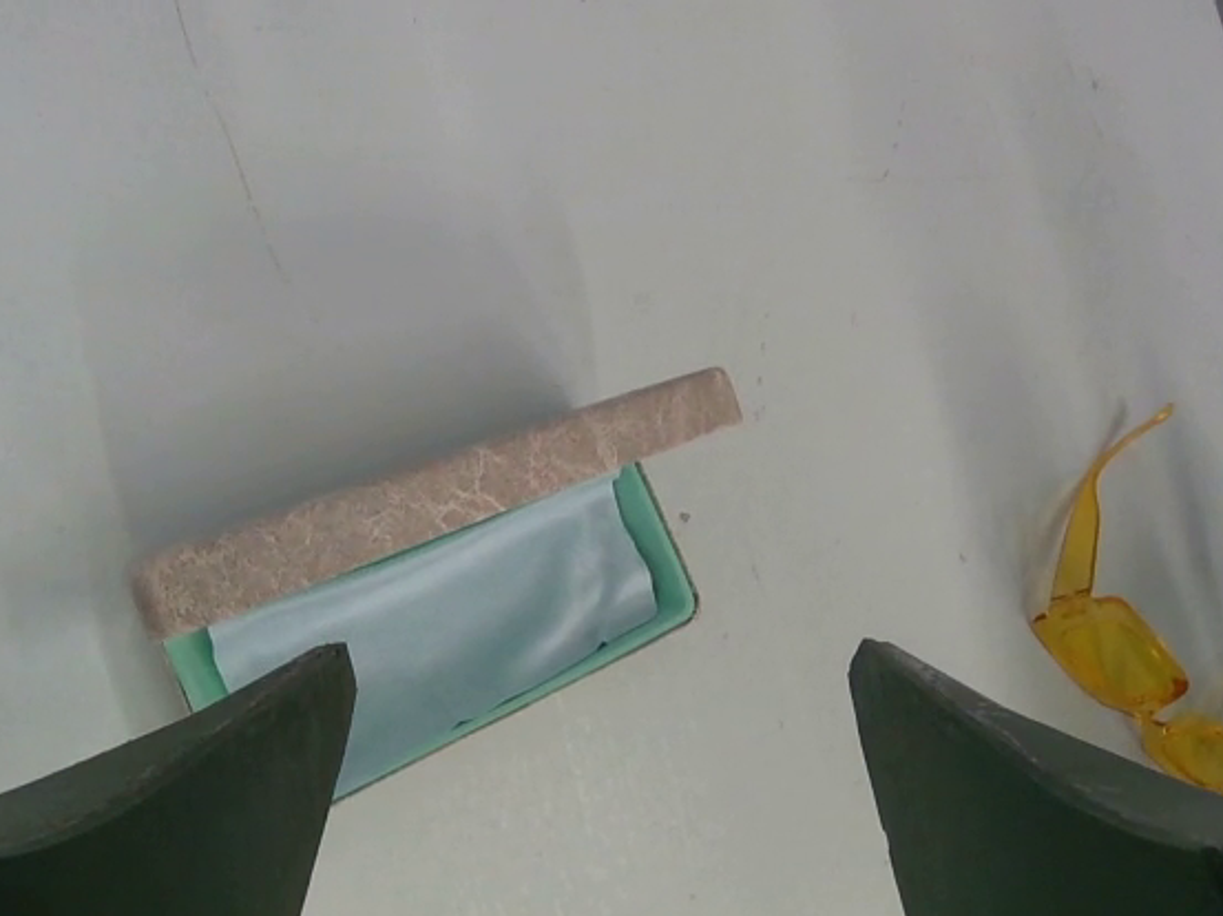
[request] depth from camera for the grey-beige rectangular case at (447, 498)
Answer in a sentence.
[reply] From the viewpoint of this photo, the grey-beige rectangular case at (447, 498) is 0.198 metres away.
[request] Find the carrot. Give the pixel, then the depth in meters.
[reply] This image doesn't seem to have a carrot in it.
